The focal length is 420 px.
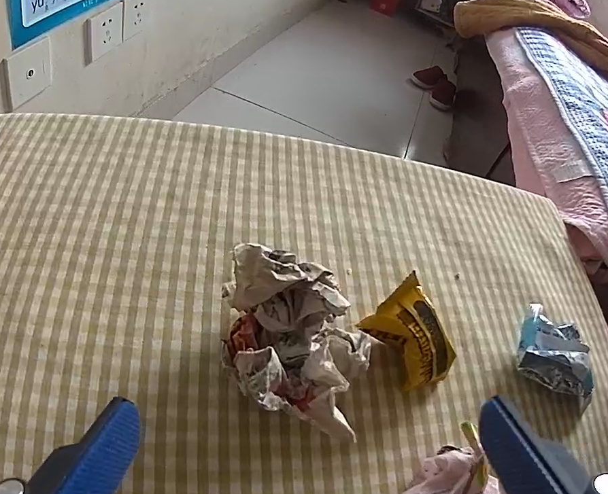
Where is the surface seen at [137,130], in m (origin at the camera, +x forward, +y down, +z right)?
(0.294, -0.091, -0.127)

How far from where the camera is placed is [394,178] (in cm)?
34.0

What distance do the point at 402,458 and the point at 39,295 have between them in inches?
8.56

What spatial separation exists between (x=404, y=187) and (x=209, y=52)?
92.5 centimetres

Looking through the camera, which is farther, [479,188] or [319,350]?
[479,188]

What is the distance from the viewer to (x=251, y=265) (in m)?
0.180

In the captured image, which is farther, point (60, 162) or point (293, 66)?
point (293, 66)

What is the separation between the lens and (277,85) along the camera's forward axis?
1.234 meters

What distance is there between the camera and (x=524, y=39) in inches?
37.70

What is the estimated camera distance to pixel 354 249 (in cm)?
28.0

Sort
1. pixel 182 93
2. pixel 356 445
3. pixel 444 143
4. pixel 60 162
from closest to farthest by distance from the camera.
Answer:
pixel 356 445
pixel 60 162
pixel 182 93
pixel 444 143

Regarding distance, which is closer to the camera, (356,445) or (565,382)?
(356,445)

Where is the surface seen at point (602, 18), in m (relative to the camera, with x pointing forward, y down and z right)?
(1.782, -1.455, 1.790)

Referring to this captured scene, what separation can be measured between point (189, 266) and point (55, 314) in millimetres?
83

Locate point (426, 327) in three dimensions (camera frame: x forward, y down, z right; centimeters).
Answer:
(20.6, 4.1, 6.3)

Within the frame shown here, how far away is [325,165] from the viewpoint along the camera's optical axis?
325 mm

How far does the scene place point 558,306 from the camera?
1.002ft

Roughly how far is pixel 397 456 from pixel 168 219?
195 mm

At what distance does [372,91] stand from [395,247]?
122.4 cm

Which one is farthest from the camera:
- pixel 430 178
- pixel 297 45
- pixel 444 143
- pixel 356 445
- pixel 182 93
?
pixel 297 45

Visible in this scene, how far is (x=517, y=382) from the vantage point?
0.249 meters

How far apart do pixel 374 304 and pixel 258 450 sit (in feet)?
0.382

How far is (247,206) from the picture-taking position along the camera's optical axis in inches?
10.90
